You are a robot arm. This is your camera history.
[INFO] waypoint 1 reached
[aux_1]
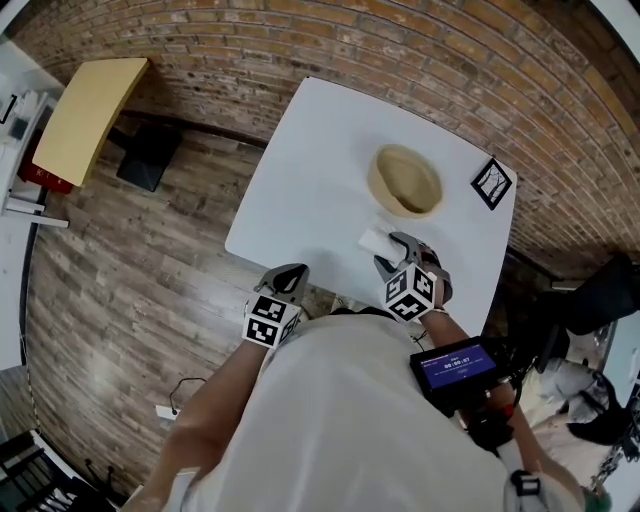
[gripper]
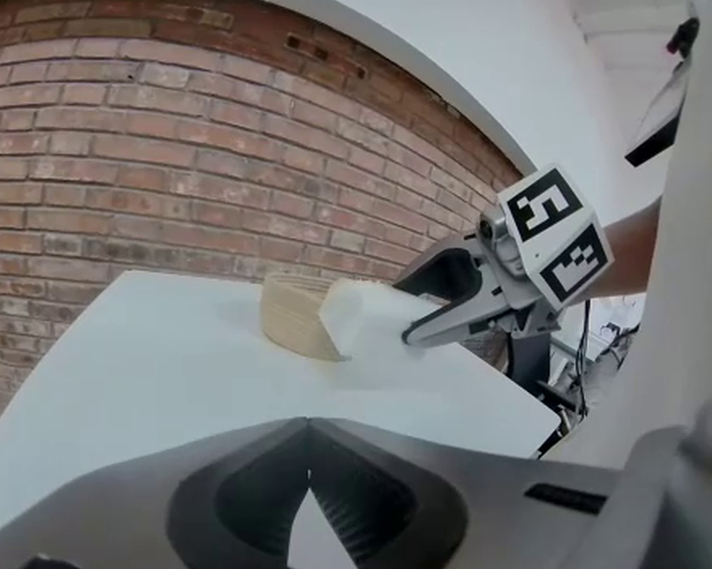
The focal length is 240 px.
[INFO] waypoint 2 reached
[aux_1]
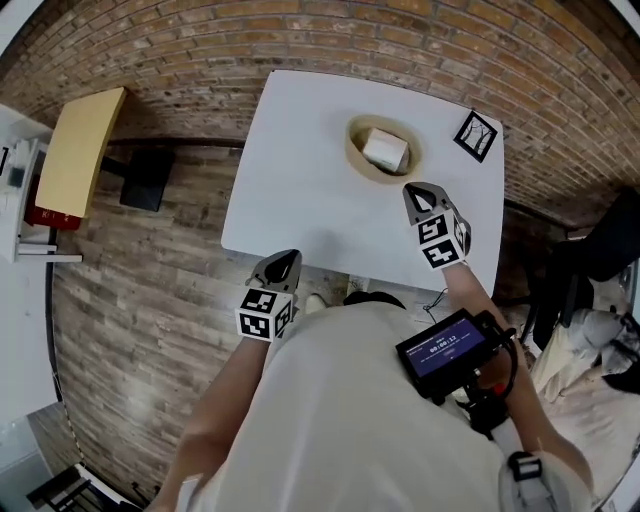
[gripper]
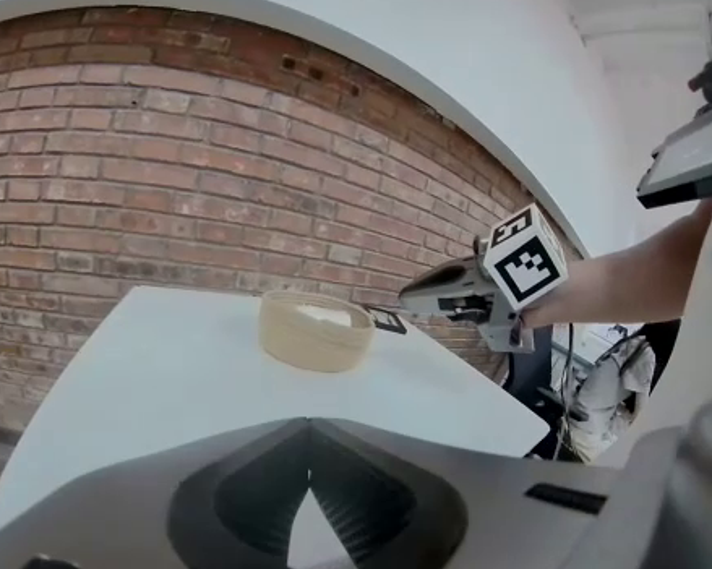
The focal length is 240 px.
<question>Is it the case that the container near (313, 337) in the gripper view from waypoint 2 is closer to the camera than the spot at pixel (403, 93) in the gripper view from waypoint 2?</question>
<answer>Yes.</answer>
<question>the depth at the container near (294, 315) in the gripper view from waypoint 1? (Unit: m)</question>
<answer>Somewhere near 0.345 m.</answer>
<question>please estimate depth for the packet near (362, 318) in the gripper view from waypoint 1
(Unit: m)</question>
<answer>Estimated at 0.212 m.</answer>
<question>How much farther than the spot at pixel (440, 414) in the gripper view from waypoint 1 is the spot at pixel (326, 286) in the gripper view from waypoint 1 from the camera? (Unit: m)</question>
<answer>My estimate is 0.160 m.</answer>
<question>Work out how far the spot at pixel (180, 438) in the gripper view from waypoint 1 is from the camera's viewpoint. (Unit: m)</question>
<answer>About 0.156 m.</answer>
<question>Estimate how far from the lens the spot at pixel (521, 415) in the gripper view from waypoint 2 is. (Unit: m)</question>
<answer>Somewhere near 0.426 m.</answer>
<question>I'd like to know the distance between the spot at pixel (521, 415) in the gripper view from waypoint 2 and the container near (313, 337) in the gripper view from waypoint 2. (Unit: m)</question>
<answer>Straight line: 0.449 m.</answer>
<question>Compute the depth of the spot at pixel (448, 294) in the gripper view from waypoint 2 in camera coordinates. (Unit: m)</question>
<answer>Maybe 0.281 m.</answer>
